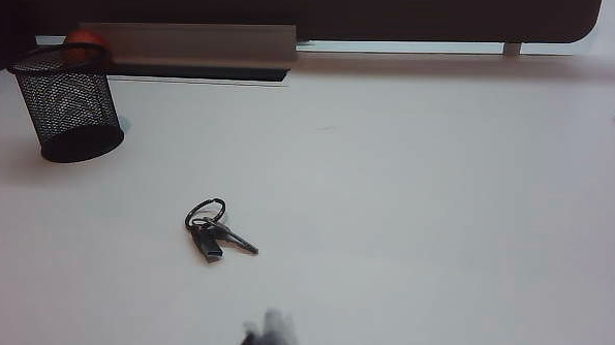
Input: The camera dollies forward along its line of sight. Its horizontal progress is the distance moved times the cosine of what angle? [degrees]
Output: 31 deg
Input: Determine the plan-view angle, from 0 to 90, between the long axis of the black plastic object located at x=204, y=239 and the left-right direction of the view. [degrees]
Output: 63 deg
